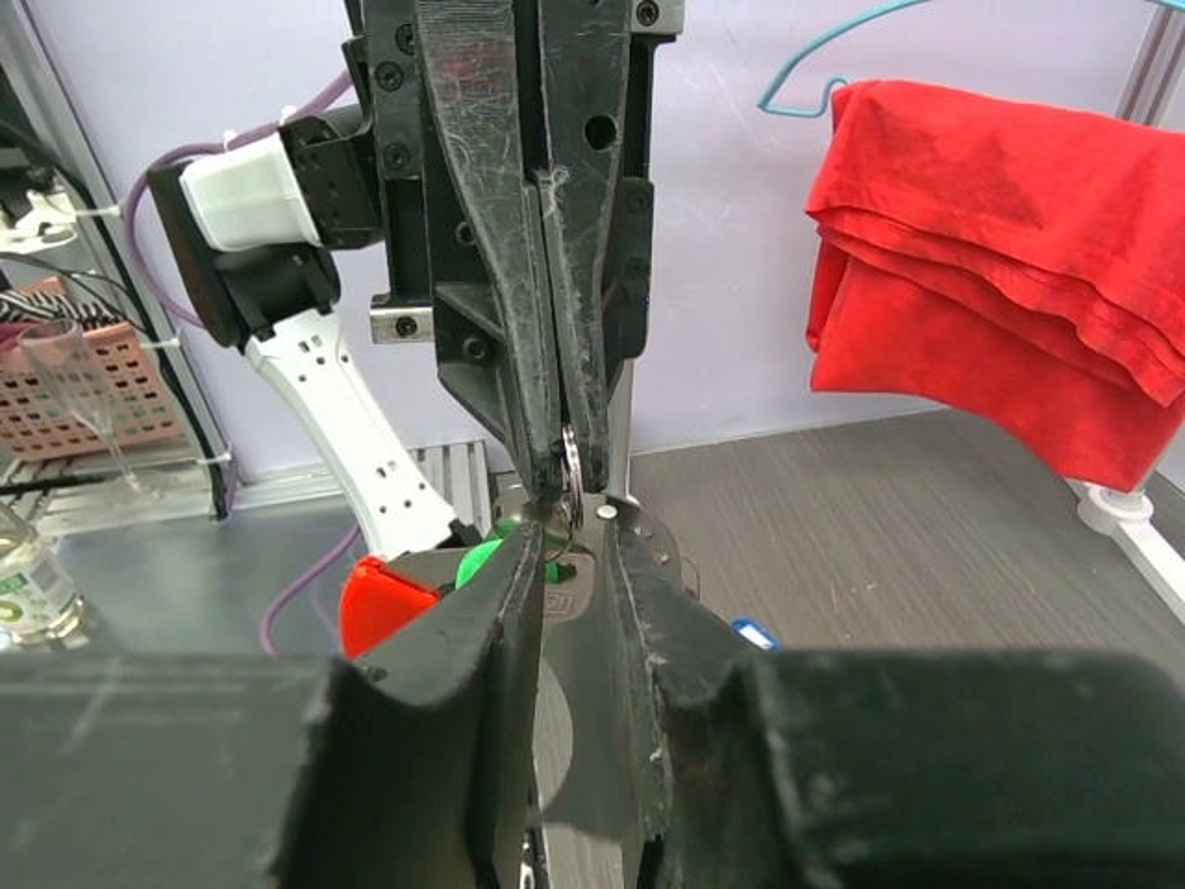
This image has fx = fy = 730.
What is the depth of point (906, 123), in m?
0.54
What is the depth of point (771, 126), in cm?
70.8
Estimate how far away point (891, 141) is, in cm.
55.5
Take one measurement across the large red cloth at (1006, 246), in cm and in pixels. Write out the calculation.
Actual size ~ 25.7 cm
Opposite edges: (977, 414), (1032, 104)
Apparent size = sqrt((1032 - 977)**2 + (414 - 104)**2) = 315 px
